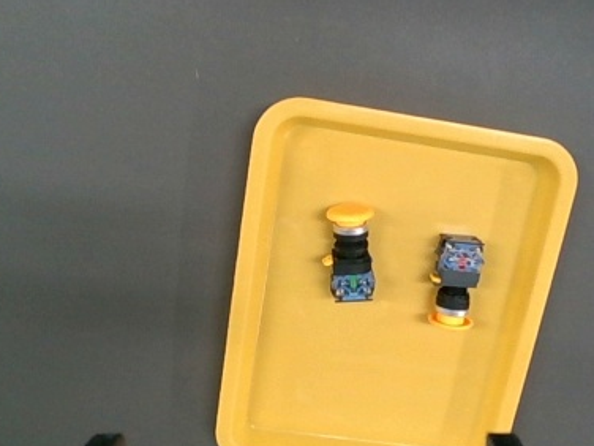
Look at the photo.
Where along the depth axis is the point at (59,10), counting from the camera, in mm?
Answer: The point at (59,10) appears at a camera distance of 490 mm.
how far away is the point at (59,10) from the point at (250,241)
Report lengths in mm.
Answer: The actual distance between the point at (250,241) and the point at (59,10) is close to 233 mm.
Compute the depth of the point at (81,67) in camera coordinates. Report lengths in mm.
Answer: From where the picture was taken, the point at (81,67) is about 500 mm away.
